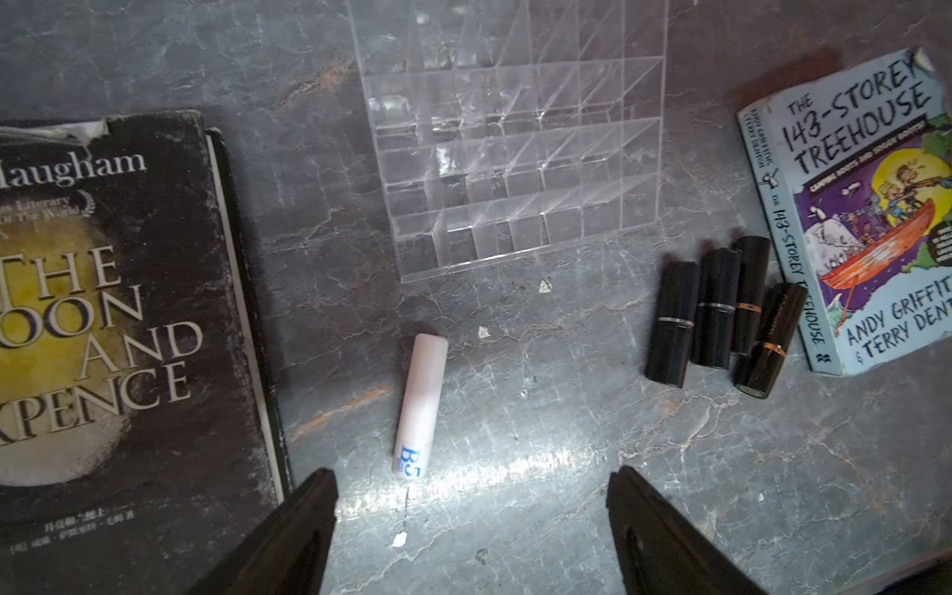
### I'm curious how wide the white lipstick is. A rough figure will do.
around 0.02 meters

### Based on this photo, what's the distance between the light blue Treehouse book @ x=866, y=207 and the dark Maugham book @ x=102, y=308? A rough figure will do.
around 0.46 meters

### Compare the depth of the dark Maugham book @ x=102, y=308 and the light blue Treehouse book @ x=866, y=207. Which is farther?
the light blue Treehouse book

